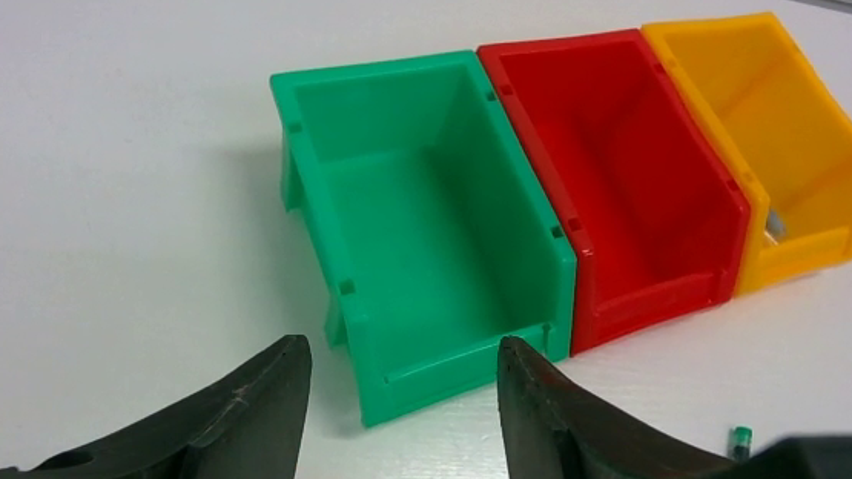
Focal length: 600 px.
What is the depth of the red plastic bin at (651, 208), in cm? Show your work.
Real span ≈ 17.8 cm
Edge pixels: (584, 37), (672, 317)
Apparent span = √((672 - 584)² + (317 - 37)²) = 294 px
Depth = focal length × real span / apparent span = 600 × 17.8 / 294 = 36.3 cm
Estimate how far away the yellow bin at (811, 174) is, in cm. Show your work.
Real span ≈ 18.0 cm
Edge pixels: (736, 18), (824, 266)
Apparent span = √((824 - 736)² + (266 - 18)²) = 263 px
Depth = focal length × real span / apparent span = 600 × 18.0 / 263 = 41.1 cm
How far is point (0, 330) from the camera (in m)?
0.303
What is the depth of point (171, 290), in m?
0.329
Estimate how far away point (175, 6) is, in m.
0.410
